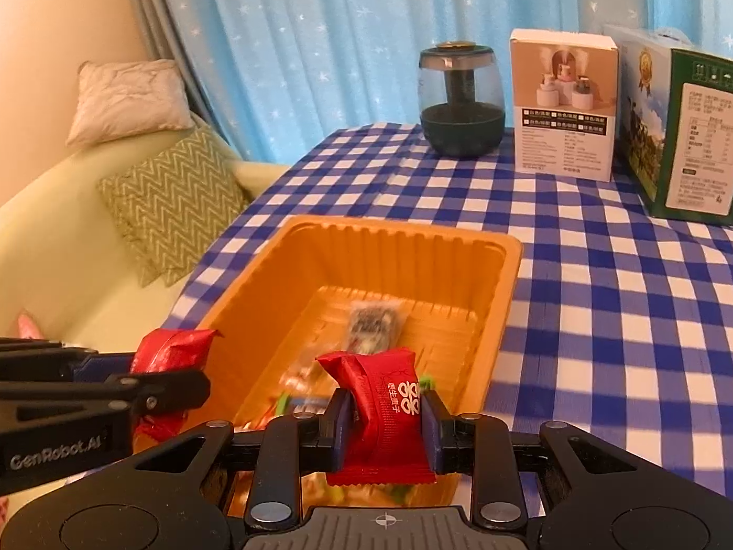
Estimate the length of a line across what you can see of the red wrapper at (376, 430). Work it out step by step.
Actual size ~ 4.7 cm
Opposite edges: (370, 355), (381, 483)
Size in pixels = sqrt((381 - 370)**2 + (483 - 355)**2) = 128 px
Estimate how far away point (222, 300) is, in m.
0.293
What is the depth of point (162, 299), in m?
0.987
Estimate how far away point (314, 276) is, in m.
0.370
